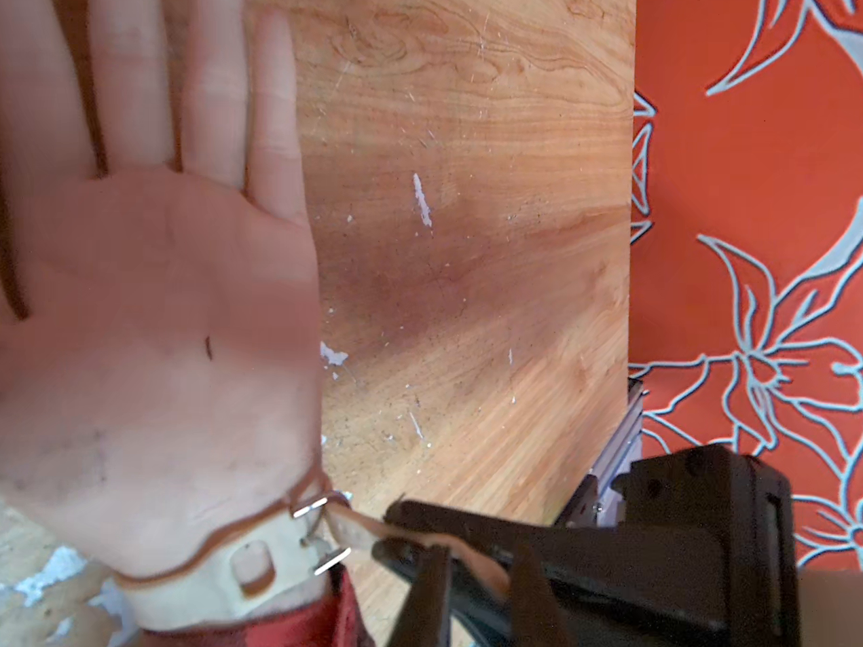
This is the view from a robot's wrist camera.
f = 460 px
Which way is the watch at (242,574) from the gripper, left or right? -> left
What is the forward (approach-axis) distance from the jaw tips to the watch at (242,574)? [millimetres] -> 27 millimeters
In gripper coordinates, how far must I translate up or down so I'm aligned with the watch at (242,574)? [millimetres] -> 41 millimeters down
